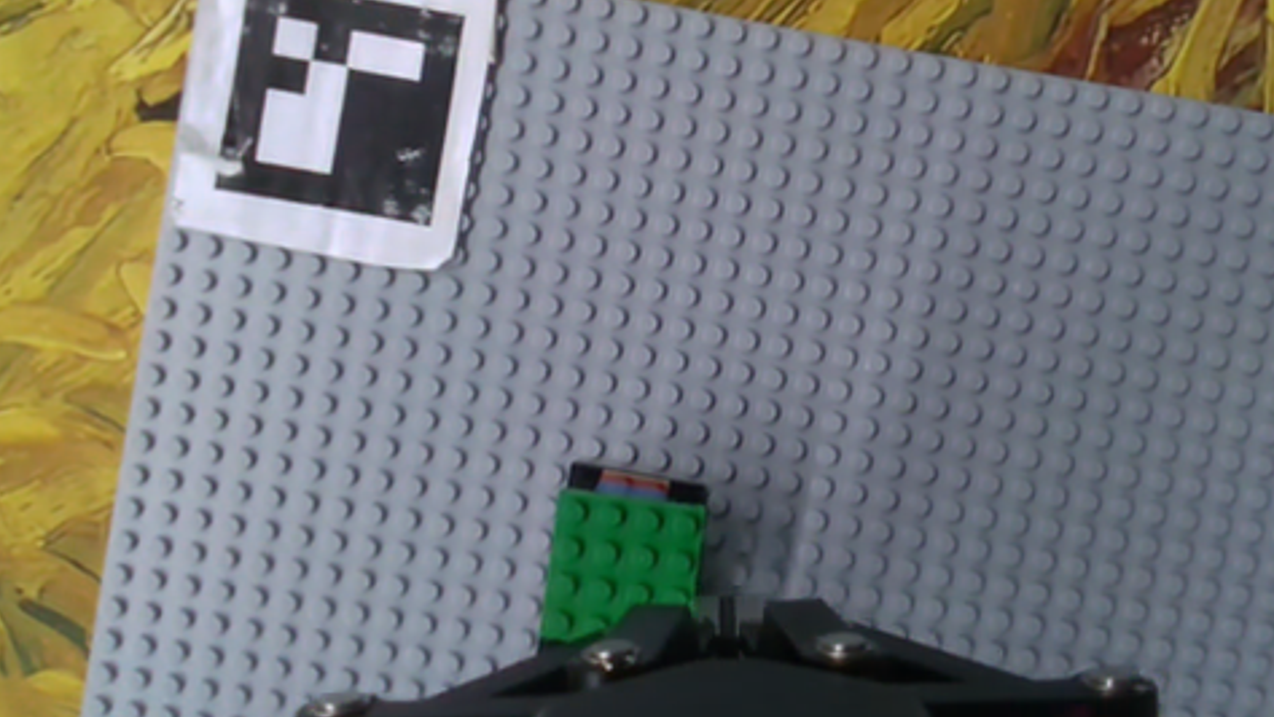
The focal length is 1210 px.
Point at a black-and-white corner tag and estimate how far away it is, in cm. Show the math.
Position in the image: (331, 103)
Endpoints: (189, 71), (477, 127)
Apparent size = sqrt((477 - 189)^2 + (127 - 71)^2) = 293 px
Actual size ≈ 6.7 cm
Distance from the camera = focal length * actual size / apparent size = 1210 * 6.7 / 293 = 27.7 cm
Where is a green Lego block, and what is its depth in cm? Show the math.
Position in the image: (624, 546)
Endpoints: (548, 564), (695, 583)
Apparent size = sqrt((695 - 548)^2 + (583 - 564)^2) = 148 px
Actual size ≈ 3.2 cm
Distance from the camera = focal length * actual size / apparent size = 1210 * 3.2 / 148 = 26.2 cm
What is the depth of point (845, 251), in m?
0.289
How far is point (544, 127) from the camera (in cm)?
28.7
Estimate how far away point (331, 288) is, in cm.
28.5
